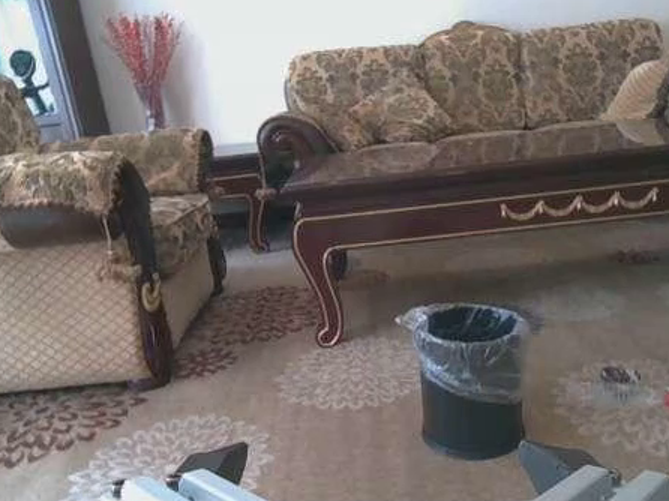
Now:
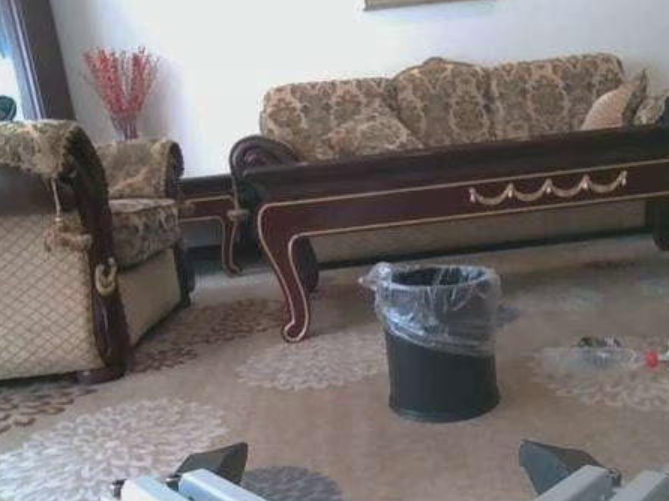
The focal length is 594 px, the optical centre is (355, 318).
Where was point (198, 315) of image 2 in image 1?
[232, 305]
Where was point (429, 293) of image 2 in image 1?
[464, 349]
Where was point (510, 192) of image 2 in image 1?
[541, 208]
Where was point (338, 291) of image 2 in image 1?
[367, 279]
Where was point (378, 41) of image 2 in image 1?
[406, 2]
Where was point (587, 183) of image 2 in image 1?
[617, 199]
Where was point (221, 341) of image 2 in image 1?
[257, 341]
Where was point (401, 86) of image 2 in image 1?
[429, 54]
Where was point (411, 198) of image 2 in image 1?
[443, 214]
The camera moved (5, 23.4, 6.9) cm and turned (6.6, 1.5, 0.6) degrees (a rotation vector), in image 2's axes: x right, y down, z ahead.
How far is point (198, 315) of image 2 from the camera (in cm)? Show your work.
Same point in image 1: (232, 305)
Lens distortion: small
Without the rotation = (232, 305) rotated by (-6.6, -1.5, -0.6) degrees = (215, 375)
Disparity in y = 375 - 315 = 60 px
Pixels from centre = 375 - 318 = 57 px
Depth = (focal length * move down - pixels from centre * move ahead) / disparity = (594 * 23.4 - 57 * 6.9) / 60 = (13899.6 - 393.3) / 60 = 13506.3 / 60 = 225.1 cm
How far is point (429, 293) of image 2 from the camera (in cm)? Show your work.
Same point in image 1: (464, 349)
Lens distortion: small
Without the rotation = (464, 349) rotated by (-6.6, -1.5, -0.6) degrees = (450, 417)
Disparity in y = 417 - 293 = 124 px
Pixels from centre = 417 - 318 = 99 px
Depth = (focal length * move down - pixels from centre * move ahead) / disparity = (594 * 23.4 - 99 * 6.9) / 124 = (13899.6 - 683.1) / 124 = 13216.5 / 124 = 106.6 cm
